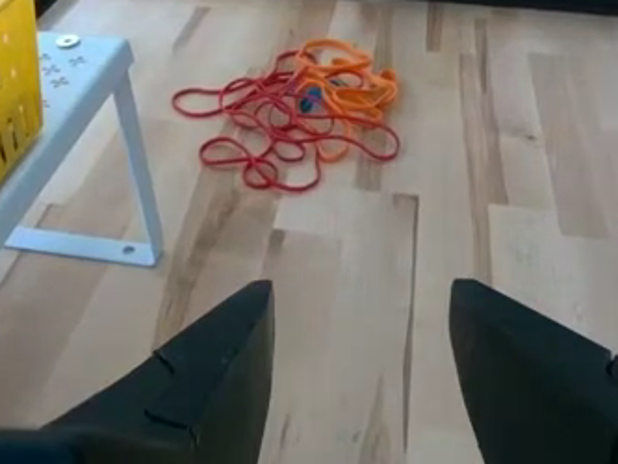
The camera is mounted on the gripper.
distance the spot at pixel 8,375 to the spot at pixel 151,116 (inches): 8.6
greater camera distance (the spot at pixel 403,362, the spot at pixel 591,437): spot at pixel 403,362
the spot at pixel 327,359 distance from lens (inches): 12.2
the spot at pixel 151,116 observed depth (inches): 17.6
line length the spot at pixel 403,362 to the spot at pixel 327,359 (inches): 1.5
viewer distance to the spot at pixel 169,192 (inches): 15.4
